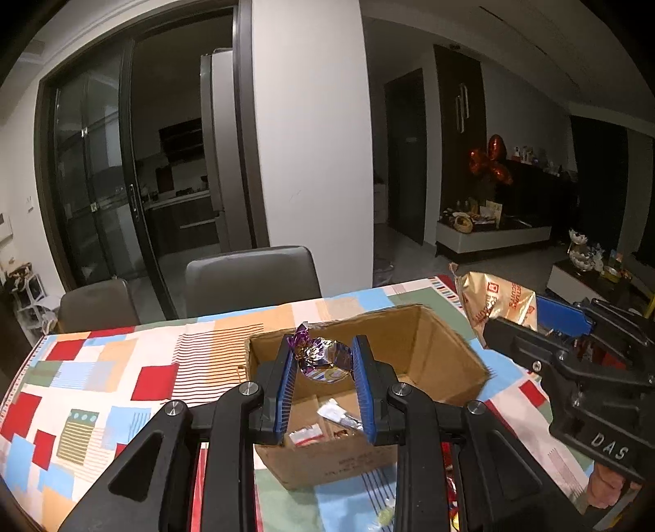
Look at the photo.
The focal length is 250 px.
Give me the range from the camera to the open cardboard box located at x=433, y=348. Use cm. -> About 30.2 cm.
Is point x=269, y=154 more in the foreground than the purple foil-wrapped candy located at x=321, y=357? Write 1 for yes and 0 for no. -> 0
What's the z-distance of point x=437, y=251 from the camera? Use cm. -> About 249.1 cm.
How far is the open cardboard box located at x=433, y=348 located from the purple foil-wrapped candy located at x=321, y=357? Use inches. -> Somewhere around 9.8 in.
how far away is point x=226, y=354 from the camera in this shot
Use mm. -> Estimated at 459 mm.
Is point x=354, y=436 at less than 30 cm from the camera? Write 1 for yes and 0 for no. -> 1
